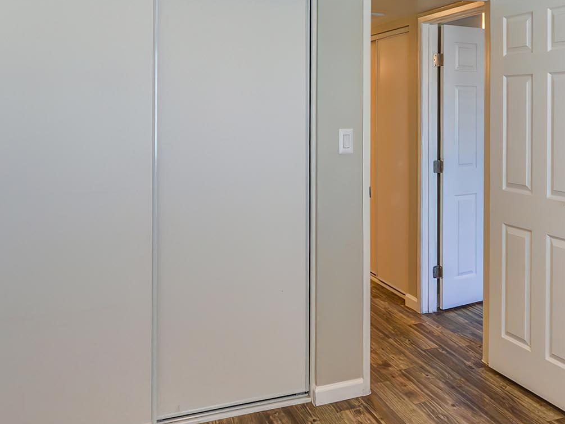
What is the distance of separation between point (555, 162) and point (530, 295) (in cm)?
68

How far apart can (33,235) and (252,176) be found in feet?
3.02

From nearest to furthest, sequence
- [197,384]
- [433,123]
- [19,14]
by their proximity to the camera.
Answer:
[19,14] < [197,384] < [433,123]

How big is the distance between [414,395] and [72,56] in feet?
7.27

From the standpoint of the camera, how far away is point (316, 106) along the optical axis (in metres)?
2.76

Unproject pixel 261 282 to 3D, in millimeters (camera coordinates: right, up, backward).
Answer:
(-83, -315, -2834)

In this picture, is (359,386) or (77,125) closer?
(77,125)

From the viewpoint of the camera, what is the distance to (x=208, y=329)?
2.78 meters

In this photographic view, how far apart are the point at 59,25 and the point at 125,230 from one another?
868 millimetres

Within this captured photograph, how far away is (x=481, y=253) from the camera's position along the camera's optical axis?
428 centimetres

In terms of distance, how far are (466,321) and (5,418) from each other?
2.74 metres

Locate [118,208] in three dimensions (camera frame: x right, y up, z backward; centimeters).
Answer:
(-67, 3, -257)

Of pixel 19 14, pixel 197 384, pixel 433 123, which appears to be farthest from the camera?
pixel 433 123

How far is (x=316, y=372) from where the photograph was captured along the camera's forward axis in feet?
9.58

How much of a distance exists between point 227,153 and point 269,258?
53cm

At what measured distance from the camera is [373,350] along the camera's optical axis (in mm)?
3575

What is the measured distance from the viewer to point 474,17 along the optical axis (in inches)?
155

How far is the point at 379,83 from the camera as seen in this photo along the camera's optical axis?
4.53m

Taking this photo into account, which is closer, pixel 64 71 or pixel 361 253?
pixel 64 71

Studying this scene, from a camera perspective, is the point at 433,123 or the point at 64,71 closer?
the point at 64,71

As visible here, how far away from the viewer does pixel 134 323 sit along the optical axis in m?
2.66

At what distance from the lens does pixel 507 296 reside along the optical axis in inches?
119

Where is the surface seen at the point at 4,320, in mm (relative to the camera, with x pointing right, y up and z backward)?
(-1071, -411, -2500)
